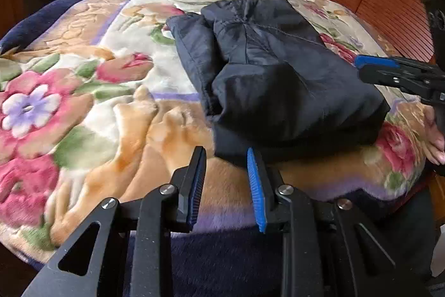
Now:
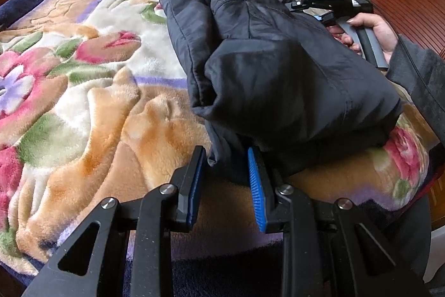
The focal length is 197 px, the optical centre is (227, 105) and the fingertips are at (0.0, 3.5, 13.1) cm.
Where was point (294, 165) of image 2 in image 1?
[290, 159]
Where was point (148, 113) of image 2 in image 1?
[167, 122]
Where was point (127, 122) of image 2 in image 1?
[150, 130]
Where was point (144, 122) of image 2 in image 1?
[164, 129]
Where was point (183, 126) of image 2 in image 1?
[195, 130]
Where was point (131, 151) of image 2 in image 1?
[155, 151]
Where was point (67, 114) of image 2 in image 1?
[97, 126]
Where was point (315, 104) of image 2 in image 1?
[297, 111]
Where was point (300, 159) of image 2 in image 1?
[295, 153]
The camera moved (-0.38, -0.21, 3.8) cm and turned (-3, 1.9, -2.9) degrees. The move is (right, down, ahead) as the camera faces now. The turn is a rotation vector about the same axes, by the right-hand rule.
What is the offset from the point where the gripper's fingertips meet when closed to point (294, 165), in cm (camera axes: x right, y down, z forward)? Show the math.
Same point in image 1: (290, 159)
Lens distortion: too large to triangulate
Estimated depth: about 13.1 cm
Right of the camera: about 4.8 cm
Down from the camera: about 4.3 cm
Offset = (right, down, depth) - fingertips = (4.8, 4.3, 13.1) - (0.0, 3.5, 13.1) = (4.8, 0.8, 0.0) cm
Between the fingers? maybe
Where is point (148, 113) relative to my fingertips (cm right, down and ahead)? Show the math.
Same point in image 1: (167, 122)
Lens distortion: too large to triangulate
Estimated depth: about 13.7 cm
Right of the camera: about -5.8 cm
Down from the camera: about 0.5 cm
Offset = (right, down, depth) - fingertips = (-5.8, 0.5, 13.7) - (0.0, 3.5, 13.1) = (-5.8, -3.0, 0.6) cm
Between the fingers? no
